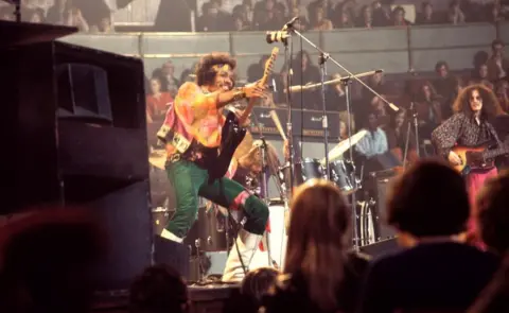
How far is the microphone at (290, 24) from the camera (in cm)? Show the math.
Edge pixels: (282, 30), (298, 16)
True size across the line of sight: about 22.7 cm
Size in the image = sqrt((298 - 282)^2 + (30 - 16)^2) = 21 px
Focal length: about 870 px
Distance from the camera = focal length * true size / size in the image = 870 * 22.7 / 21 = 940.4 cm
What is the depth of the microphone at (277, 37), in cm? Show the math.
Edge pixels: (265, 37), (289, 36)
True size across the line of sight: about 25.8 cm
Size in the image = sqrt((289 - 265)^2 + (37 - 36)^2) = 24 px
Distance from the camera = focal length * true size / size in the image = 870 * 25.8 / 24 = 935.2 cm
